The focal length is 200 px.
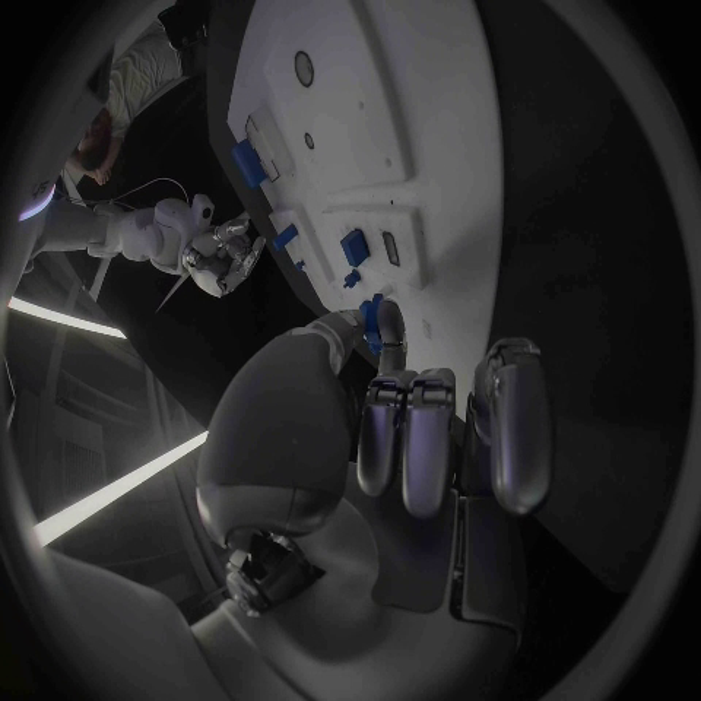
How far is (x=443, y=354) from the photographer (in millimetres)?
193

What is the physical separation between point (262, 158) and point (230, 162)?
36.1 centimetres

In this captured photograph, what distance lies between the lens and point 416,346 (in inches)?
9.11

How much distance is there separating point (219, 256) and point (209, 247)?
0.03 meters

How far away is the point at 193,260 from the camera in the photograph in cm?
26.6

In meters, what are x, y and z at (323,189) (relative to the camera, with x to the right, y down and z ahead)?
(-0.029, -0.124, 0.167)

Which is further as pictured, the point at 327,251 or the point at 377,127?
the point at 327,251

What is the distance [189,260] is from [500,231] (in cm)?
41.7

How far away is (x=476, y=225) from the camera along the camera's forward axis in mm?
90

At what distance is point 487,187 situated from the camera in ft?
0.24

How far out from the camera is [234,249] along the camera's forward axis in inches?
11.25

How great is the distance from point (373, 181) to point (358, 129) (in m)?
0.03

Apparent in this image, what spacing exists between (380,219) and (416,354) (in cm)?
14.5

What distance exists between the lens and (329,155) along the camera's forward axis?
5.11 inches

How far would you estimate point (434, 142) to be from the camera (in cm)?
7.8

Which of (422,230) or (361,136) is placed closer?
(361,136)

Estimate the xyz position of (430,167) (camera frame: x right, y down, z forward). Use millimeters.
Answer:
(43, -83, 90)

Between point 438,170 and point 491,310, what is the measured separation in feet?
0.26

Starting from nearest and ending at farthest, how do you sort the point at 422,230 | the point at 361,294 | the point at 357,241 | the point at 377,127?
the point at 377,127
the point at 422,230
the point at 357,241
the point at 361,294

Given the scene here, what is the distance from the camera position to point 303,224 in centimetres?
25.2

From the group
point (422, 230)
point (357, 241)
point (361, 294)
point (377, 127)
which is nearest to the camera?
point (377, 127)

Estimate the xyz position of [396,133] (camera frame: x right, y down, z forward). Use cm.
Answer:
(2.3, -9.3, 8.1)

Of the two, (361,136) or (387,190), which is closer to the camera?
(361,136)
